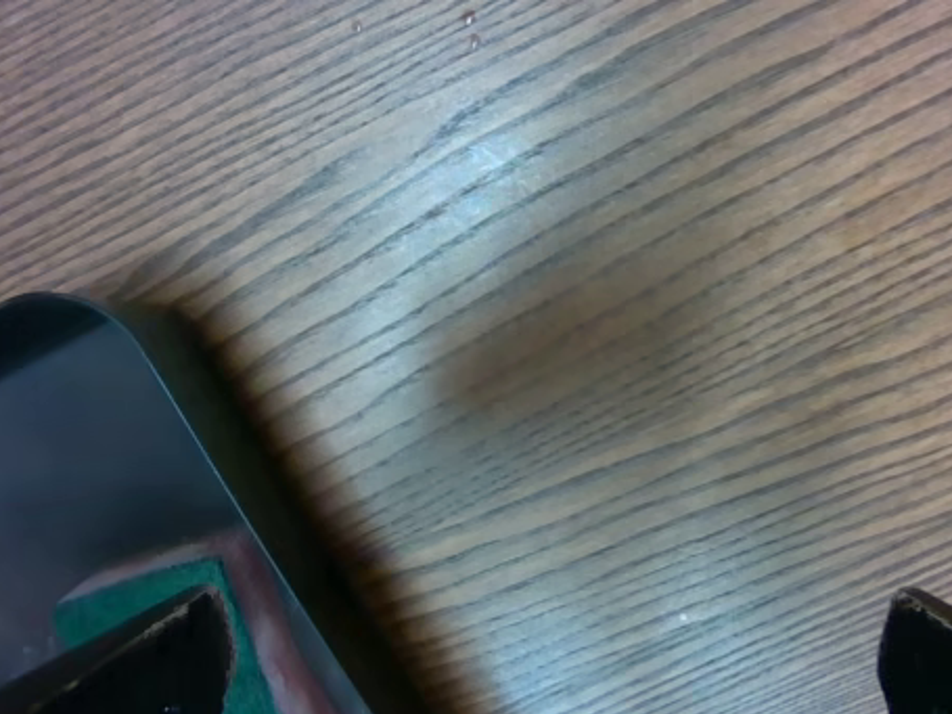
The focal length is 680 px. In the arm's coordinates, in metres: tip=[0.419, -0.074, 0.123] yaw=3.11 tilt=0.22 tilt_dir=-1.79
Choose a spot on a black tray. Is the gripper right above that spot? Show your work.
Black tray: at (78, 457)
Going straight down, the gripper lands at: (538, 397)
Gap right in the image ≈ -0.148 m
Gap up in the image ≈ -0.019 m
Image right, in the arm's axes = (cos(yaw), sin(yaw)) = (cos(3.11), sin(3.11)) = (-1.000, 0.032)
Image up, in the arm's axes = (-sin(yaw), cos(yaw)) = (-0.032, -1.000)
Move = gap right × image right + gap up × image up = -0.148 × (-1.000, 0.032) + (-0.019) × (-0.032, -1.000) = (0.149, 0.014) m
Target = tip + move = (0.419, -0.074) + (0.149, 0.014) = (0.568, -0.060) m
Length of the move = √(0.149² + 0.014²) = 0.150 m
Lined up (within 0.02 m)? 0.150 ≥ 0.02, so no
